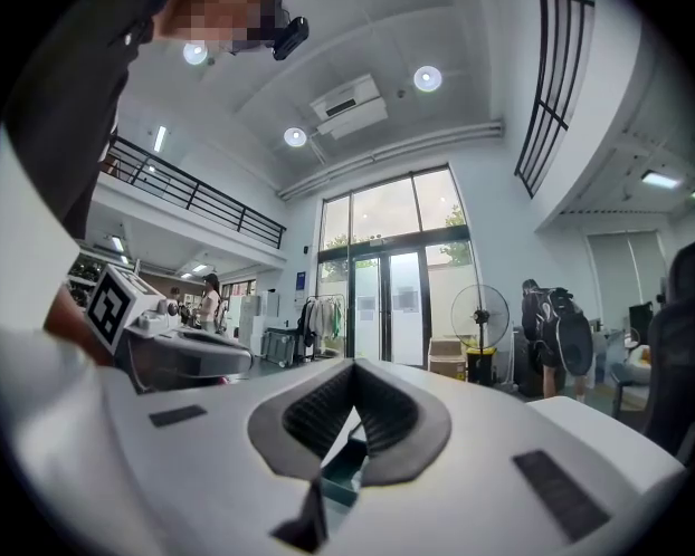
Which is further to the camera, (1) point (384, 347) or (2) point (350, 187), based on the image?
(2) point (350, 187)

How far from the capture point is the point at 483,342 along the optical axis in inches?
67.80

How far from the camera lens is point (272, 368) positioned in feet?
10.074

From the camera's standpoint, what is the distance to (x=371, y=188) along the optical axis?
167.58 inches

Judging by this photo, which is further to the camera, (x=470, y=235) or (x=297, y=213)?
(x=297, y=213)

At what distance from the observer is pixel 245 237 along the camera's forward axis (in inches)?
140.19

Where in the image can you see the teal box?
[344, 475]

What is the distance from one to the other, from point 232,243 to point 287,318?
2.269 m

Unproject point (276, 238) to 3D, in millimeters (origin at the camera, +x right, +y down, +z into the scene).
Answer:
(-2187, -1214, 4912)

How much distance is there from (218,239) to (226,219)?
2.495ft

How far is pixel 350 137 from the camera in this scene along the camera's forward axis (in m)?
3.941

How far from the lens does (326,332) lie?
3.395 metres

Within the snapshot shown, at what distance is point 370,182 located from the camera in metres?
4.189

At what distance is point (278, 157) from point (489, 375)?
7323 millimetres

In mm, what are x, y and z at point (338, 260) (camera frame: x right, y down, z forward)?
(-238, -433, 4187)

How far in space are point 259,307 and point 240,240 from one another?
1979 mm

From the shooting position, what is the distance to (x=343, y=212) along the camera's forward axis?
14.741 ft
